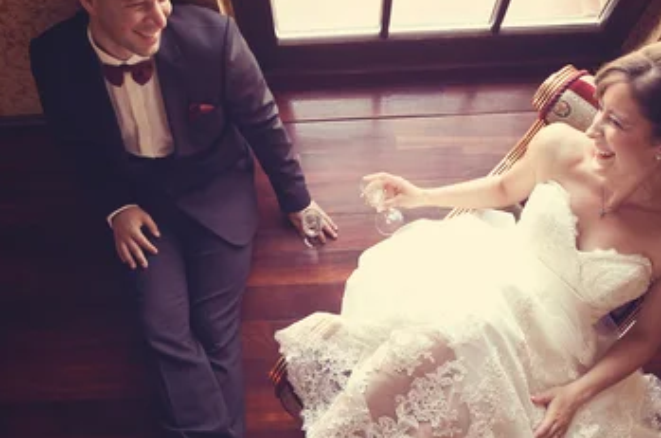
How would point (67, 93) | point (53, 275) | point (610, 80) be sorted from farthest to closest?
point (53, 275)
point (67, 93)
point (610, 80)

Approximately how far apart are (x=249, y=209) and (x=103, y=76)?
23.9 inches

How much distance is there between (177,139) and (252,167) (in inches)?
14.7

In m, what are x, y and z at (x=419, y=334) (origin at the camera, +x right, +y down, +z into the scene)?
(0.19, 0.25, 1.69)

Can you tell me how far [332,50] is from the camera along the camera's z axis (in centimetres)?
268

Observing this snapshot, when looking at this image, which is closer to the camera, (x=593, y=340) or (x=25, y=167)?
(x=593, y=340)

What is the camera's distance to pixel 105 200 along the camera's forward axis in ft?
7.27

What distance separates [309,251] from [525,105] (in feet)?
3.07

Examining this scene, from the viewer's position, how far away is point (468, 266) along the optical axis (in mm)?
1844

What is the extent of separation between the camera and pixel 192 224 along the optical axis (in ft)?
7.50

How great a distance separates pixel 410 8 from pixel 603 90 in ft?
3.55

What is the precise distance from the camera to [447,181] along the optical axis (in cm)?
260

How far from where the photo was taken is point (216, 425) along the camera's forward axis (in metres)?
2.11

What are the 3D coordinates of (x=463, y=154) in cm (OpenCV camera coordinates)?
(45, -22, 265)

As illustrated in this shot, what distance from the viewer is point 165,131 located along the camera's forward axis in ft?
7.12

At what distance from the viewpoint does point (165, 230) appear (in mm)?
2290

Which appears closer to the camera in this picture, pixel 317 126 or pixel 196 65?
pixel 196 65

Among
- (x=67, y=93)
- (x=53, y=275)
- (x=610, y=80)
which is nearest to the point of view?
(x=610, y=80)

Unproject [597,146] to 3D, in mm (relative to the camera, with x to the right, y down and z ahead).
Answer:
(579, -156, 1671)

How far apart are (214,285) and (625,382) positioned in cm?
115

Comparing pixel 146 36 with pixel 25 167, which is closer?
pixel 146 36

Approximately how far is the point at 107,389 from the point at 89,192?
0.60 meters

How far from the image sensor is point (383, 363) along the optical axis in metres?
1.70
